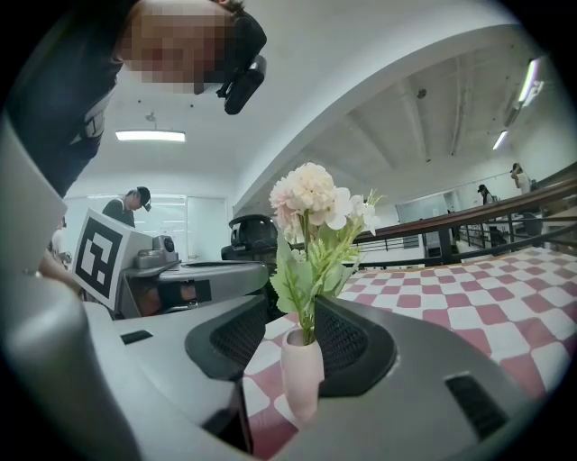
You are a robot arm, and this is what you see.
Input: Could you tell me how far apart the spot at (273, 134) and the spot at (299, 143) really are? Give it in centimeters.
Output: 58 centimeters
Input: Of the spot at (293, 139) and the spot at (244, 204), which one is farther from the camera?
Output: The spot at (244, 204)
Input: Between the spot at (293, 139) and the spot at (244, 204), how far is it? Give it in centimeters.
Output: 215 centimeters
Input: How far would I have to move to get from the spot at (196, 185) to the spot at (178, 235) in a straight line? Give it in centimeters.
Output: 121 centimeters
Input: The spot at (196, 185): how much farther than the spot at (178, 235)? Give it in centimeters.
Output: 37 centimeters
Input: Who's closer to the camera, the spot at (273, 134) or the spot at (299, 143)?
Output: The spot at (299, 143)
